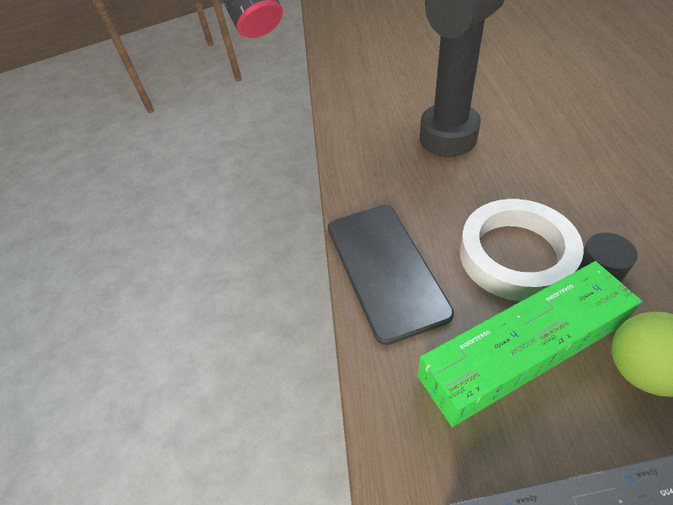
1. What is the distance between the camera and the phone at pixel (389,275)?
about 42.1 centimetres
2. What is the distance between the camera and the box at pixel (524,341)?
about 33.3 centimetres
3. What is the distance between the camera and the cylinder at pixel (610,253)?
about 38.4 centimetres
